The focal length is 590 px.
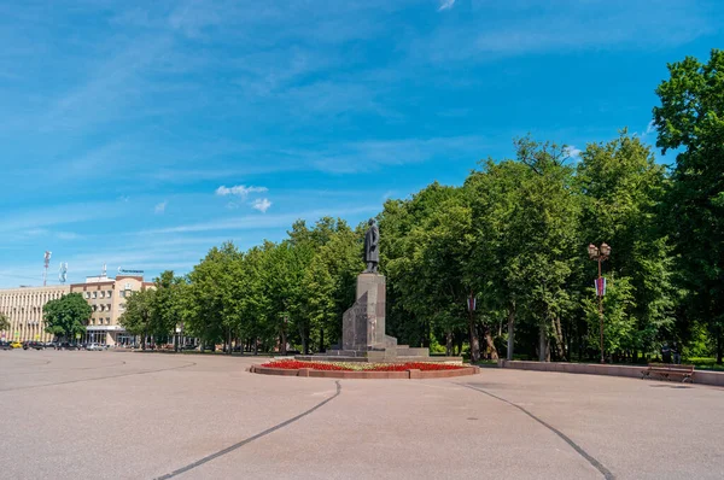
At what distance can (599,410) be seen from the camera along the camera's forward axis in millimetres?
12422

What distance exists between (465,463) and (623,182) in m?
36.7

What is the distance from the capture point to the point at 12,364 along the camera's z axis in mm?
33406

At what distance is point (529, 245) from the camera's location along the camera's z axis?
3550 cm

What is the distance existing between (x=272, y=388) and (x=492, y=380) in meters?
8.71

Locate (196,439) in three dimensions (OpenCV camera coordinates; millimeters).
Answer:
(-2426, 2921, 8648)

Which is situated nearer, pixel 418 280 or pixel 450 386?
pixel 450 386

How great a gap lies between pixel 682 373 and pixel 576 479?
1731cm

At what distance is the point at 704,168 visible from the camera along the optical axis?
27844 mm

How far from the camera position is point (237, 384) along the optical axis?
19.2 meters

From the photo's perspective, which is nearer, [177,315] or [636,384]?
[636,384]

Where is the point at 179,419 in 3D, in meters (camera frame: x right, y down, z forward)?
(-3.33, 3.26, 10.76)

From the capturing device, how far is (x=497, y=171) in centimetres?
4675

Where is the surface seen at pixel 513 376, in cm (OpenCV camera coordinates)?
(619, 559, 2416)

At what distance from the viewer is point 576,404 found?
44.5 feet

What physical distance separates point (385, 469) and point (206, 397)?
901cm

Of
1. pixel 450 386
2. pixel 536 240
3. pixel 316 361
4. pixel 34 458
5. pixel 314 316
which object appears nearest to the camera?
pixel 34 458

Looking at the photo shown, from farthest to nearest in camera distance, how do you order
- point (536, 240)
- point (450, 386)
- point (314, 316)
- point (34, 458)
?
point (314, 316) → point (536, 240) → point (450, 386) → point (34, 458)

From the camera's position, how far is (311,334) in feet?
196

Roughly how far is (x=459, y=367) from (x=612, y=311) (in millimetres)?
12350

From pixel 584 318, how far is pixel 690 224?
937cm

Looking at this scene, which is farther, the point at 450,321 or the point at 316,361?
the point at 450,321

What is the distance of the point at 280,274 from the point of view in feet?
186
